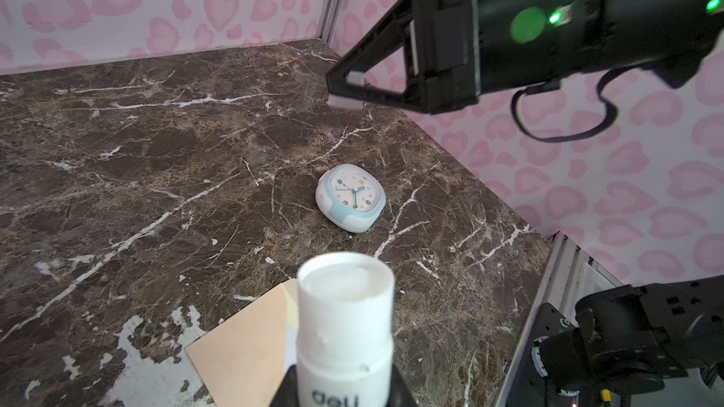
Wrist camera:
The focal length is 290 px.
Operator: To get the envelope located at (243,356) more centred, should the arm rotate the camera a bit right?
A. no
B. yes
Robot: A. no
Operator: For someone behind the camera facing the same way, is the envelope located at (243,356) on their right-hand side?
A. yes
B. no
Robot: B. no
